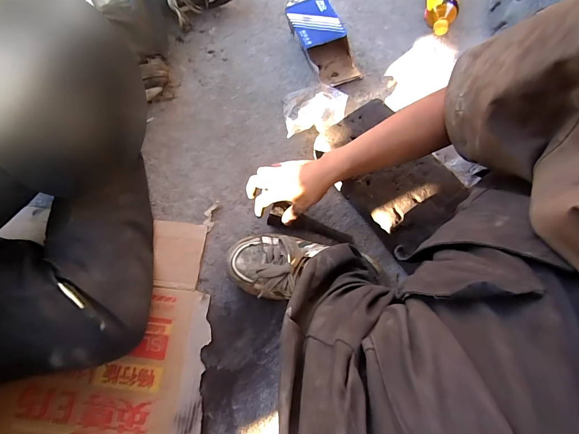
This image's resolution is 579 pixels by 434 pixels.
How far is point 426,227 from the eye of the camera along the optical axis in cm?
51.3

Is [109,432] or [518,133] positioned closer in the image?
[518,133]

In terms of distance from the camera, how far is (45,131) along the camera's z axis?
1.639 ft

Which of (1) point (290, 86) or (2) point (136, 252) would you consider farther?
(1) point (290, 86)

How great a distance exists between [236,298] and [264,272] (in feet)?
0.36

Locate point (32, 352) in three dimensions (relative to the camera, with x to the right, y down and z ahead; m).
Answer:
(-0.343, 0.180, 0.440)

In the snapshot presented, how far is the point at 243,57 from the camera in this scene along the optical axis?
2.323ft

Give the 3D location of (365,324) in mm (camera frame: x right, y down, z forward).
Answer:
(49, 69, 213)

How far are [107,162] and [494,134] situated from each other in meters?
0.58

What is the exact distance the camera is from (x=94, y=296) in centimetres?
46.6

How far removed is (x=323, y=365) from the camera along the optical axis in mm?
225

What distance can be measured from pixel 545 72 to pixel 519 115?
46mm

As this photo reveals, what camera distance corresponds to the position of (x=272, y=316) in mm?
582

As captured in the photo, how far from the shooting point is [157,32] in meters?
0.62

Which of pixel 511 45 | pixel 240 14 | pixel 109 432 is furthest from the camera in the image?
pixel 240 14

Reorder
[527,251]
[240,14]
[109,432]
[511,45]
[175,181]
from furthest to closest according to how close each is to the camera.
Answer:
[240,14] > [175,181] > [109,432] > [511,45] > [527,251]

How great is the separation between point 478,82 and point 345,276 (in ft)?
0.84

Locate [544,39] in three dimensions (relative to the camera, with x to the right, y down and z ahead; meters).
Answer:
(0.204, -0.143, 0.250)

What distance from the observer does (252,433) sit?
53.1cm

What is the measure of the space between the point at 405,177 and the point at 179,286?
0.43 metres

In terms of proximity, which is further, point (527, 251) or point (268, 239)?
point (268, 239)

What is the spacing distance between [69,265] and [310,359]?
1.363 feet

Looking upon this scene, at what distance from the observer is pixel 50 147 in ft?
1.66
